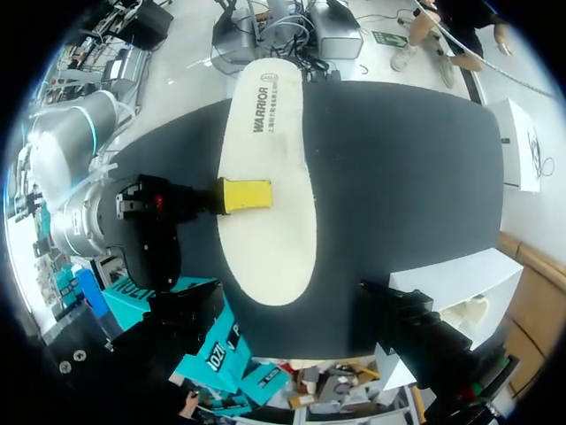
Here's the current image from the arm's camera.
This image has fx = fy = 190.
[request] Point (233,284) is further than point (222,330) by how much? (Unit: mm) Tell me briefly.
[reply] Something like 61 millimetres.
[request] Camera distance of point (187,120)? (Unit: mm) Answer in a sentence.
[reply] I'd say 371 millimetres.
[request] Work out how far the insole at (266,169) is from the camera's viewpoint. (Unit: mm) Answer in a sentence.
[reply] The depth is 166 millimetres.
